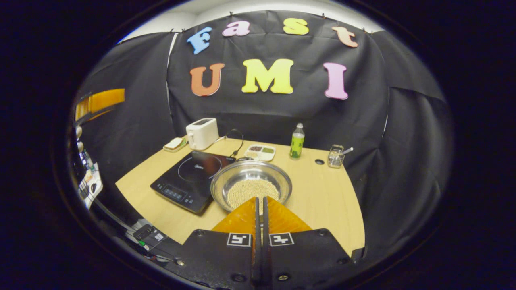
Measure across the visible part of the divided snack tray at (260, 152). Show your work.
Real span: about 16.5 cm
Opposite edges: (246, 150), (274, 155)
Span in the image = sqrt((274 - 246)^2 + (155 - 150)^2) = 28 px
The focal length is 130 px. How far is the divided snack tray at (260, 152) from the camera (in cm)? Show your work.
Distance from the camera = focal length * real span / span in the image = 130 * 16.5 / 28 = 76.6 cm
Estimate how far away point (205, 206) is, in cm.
38.5
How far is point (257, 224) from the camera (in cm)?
8.8
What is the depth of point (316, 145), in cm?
89.3
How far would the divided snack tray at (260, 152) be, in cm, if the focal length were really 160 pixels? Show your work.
Distance from the camera = focal length * real span / span in the image = 160 * 16.5 / 28 = 94.3 cm
